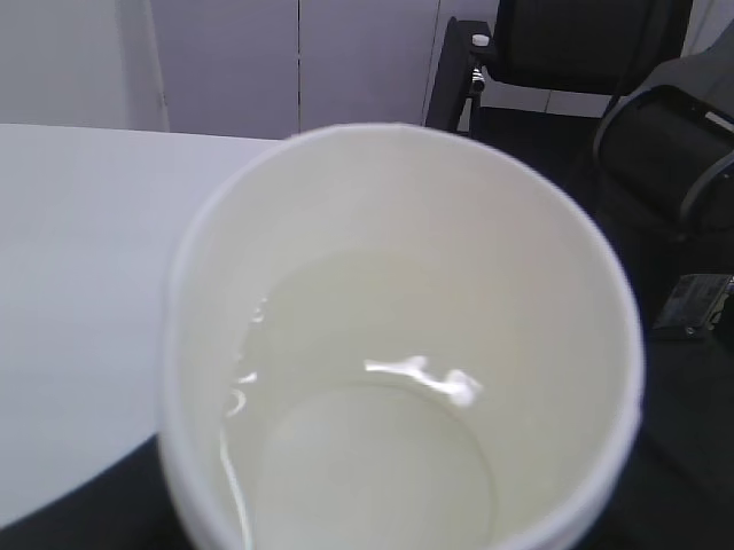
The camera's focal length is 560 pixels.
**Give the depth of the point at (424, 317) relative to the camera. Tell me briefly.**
13.0 centimetres from the camera.

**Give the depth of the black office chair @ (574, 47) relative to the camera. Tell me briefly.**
138.8 centimetres from the camera.

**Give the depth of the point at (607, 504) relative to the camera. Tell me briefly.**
7.0 centimetres from the camera.

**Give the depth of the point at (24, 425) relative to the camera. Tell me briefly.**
34.7 centimetres from the camera.

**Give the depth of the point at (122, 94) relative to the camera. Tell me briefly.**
145.1 centimetres from the camera.

